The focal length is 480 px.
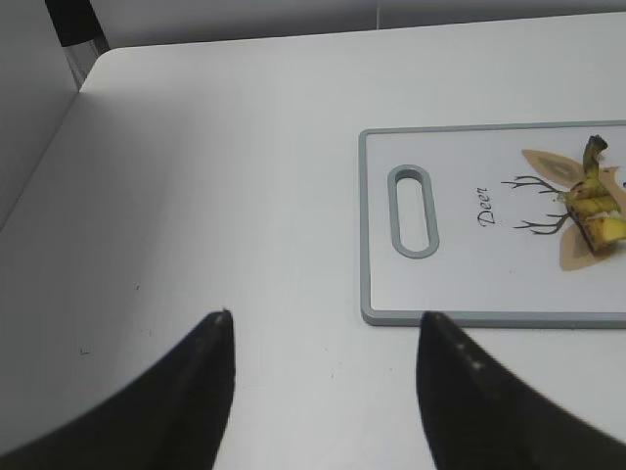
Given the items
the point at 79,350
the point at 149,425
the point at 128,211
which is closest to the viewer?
the point at 149,425

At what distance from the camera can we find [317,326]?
0.38 metres

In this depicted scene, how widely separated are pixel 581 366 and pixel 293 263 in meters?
0.23

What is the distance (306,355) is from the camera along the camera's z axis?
1.188 ft

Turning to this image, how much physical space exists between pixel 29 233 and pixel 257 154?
23.2 centimetres

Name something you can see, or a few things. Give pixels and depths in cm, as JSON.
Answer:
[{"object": "cutting board", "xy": [377, 230], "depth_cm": 42.9}]

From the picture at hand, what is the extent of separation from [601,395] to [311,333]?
204 millimetres

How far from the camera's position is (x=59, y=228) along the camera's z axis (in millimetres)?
465

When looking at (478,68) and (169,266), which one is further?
(478,68)

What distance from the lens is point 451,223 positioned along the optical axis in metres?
0.43

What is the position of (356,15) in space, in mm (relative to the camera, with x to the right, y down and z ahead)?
(57, -292, 691)

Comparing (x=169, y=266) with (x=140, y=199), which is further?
(x=140, y=199)

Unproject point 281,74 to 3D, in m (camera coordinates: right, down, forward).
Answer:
(-0.044, -0.182, 0.604)

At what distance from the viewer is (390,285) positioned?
1.287ft

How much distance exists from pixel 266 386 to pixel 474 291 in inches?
6.97

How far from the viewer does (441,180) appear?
460 millimetres

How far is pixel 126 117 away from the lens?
0.57 metres

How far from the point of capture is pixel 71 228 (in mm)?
464
